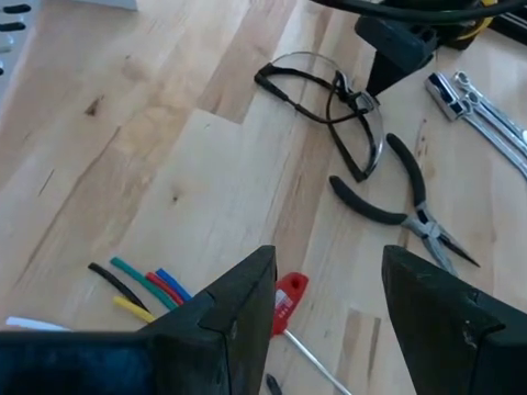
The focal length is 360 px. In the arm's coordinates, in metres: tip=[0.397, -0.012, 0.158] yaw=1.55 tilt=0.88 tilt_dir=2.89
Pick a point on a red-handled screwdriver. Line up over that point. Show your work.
Red-handled screwdriver: at (291, 286)
Spot straight below the gripper: (255, 335)
Offset right in the picture ~ 0.022 m
Offset up in the picture ~ 0.033 m
Picture right, in the arm's axes = (cos(yaw), sin(yaw)) = (cos(1.55), sin(1.55)) = (0.021, 1.000)
Picture up, in the arm's axes = (-sin(yaw), cos(yaw)) = (-1.000, 0.021)
Move = offset right * picture right + offset up * picture up = 0.022 * (0.021, 1.000) + 0.033 * (-1.000, 0.021) = (-0.033, 0.023) m
Goal = tip + move = (0.397, -0.012) + (-0.033, 0.023) = (0.364, 0.011) m
Length of the move = sqrt((-0.033)**2 + 0.023**2) = 0.040 m
Lined up before moving (within 0.02 m)? 0.040 >= 0.02, so no
